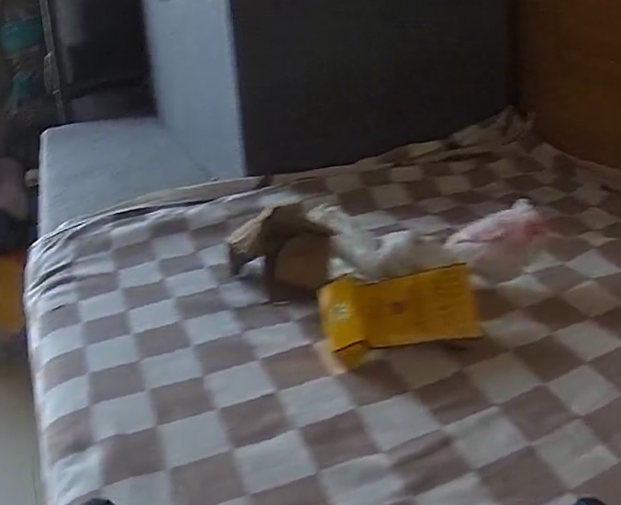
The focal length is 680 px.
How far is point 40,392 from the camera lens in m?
0.446

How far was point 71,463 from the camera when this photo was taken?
363mm

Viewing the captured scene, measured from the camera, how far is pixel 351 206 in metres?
0.697

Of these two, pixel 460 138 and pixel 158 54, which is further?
pixel 158 54

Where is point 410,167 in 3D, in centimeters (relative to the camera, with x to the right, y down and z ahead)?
(11.3, -9.8, 77.0)

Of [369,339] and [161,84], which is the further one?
[161,84]

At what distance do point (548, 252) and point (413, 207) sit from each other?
0.550 feet

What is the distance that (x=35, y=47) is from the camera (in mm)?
1694

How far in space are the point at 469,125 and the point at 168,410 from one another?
559 millimetres

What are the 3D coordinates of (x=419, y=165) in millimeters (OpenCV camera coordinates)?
(123, -100, 770)

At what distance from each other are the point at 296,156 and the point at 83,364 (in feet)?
1.221

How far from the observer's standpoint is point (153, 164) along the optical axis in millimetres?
966

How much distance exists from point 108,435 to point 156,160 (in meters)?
0.670

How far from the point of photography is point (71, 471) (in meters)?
0.355

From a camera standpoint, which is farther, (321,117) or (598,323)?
(321,117)

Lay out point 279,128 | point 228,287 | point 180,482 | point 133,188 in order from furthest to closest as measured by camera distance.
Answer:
point 133,188 > point 279,128 > point 228,287 > point 180,482

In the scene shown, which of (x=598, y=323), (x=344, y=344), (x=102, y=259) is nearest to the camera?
(x=344, y=344)

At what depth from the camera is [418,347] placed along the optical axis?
445mm

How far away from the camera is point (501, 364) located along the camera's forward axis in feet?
1.370

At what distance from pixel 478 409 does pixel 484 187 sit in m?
0.398

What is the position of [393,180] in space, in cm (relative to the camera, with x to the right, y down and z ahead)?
(9.0, -8.0, 74.4)

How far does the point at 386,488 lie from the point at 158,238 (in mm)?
393

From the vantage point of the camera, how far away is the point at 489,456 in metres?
0.340
